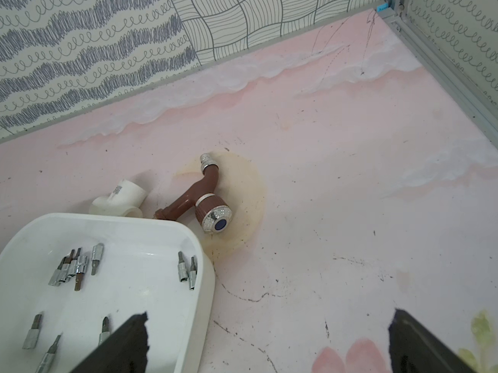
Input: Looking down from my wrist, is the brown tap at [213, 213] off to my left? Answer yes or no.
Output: yes
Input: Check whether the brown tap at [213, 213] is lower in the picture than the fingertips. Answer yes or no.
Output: no
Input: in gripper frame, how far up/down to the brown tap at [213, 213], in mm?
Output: 74 millimeters down
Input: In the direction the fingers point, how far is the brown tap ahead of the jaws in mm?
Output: around 179 millimeters
